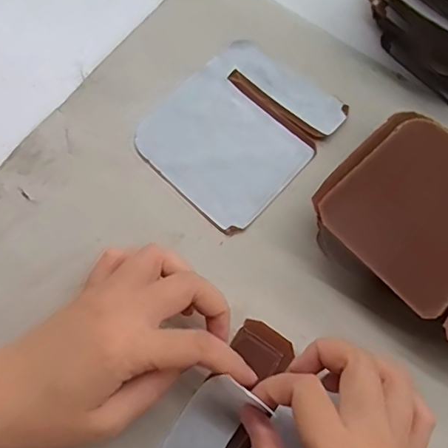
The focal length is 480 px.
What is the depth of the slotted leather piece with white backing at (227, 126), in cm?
35.3
